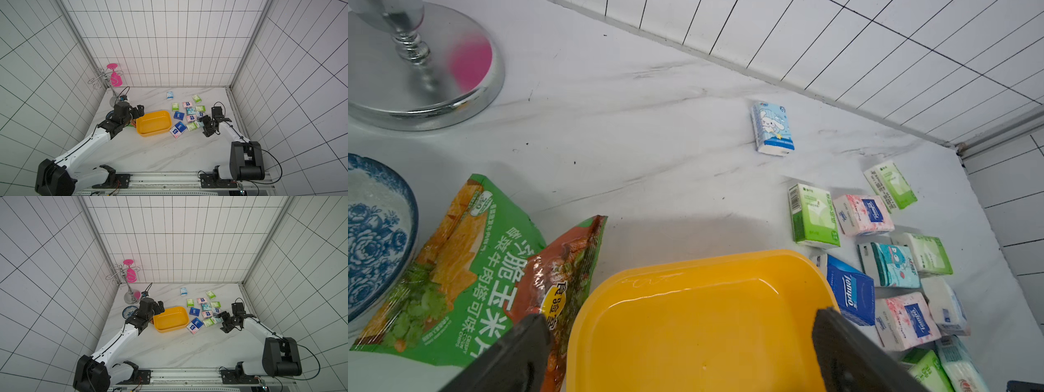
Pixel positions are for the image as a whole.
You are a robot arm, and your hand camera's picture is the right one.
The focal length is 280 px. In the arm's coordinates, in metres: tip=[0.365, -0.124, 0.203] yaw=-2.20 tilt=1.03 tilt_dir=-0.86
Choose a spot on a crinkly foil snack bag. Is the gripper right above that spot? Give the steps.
Crinkly foil snack bag: pixel (469, 271)
Going straight down, the gripper lands at: (597, 330)
Error right in the image ≈ -0.099 m
Error up in the image ≈ 0.033 m
Image right, in the arm's axes = (cos(yaw), sin(yaw)) = (cos(-2.20), sin(-2.20)) = (-0.589, -0.808)
Image up, in the arm's axes = (-sin(yaw), cos(yaw)) = (0.808, -0.589)
Move = error right · image right + error up · image up = -0.099 · (-0.589, -0.808) + 0.033 · (0.808, -0.589) = (0.085, 0.061) m
Target = tip + move = (0.365, -0.124) + (0.085, 0.061) = (0.450, -0.063) m
Length of the move = √(0.085² + 0.061²) = 0.105 m
Lined up (within 0.02 m)? 0.105 ≥ 0.02, so no
